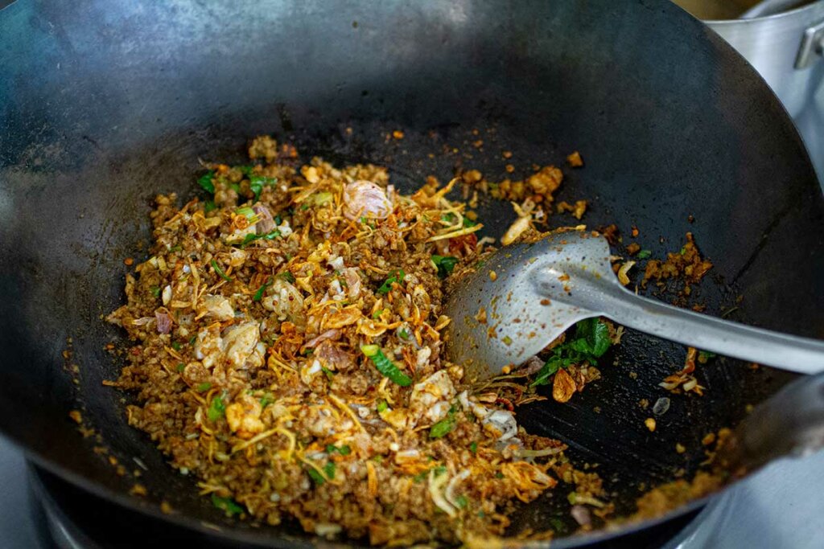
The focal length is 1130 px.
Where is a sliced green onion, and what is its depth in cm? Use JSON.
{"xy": [385, 366], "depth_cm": 52.4}
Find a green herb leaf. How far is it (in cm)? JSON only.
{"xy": [577, 349], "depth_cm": 54.9}
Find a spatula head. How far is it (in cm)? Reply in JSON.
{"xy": [523, 300], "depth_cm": 53.2}
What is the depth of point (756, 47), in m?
0.603
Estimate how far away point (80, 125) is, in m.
0.552
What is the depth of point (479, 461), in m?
0.499
